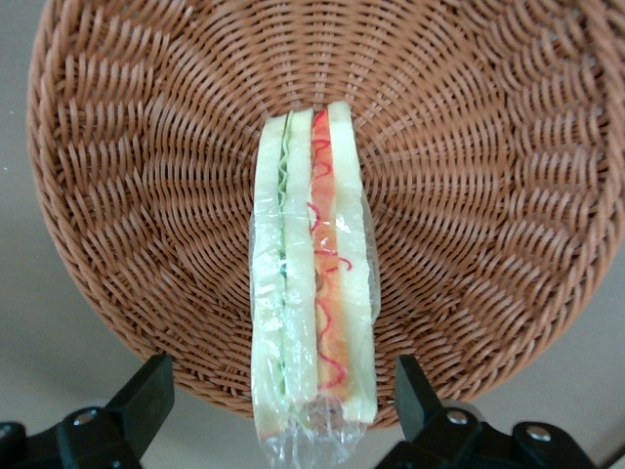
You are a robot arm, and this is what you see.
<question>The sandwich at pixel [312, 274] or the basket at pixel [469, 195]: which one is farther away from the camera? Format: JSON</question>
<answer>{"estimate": "basket"}</answer>
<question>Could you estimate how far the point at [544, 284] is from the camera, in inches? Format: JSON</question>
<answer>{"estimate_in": 7.6}</answer>
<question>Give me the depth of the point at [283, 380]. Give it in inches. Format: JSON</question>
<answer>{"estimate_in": 5.5}</answer>
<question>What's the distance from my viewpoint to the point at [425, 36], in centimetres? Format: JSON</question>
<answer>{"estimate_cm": 19.2}</answer>
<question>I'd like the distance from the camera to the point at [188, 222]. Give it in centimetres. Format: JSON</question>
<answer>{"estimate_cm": 23.8}</answer>
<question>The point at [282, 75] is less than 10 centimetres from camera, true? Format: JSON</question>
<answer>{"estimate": false}</answer>
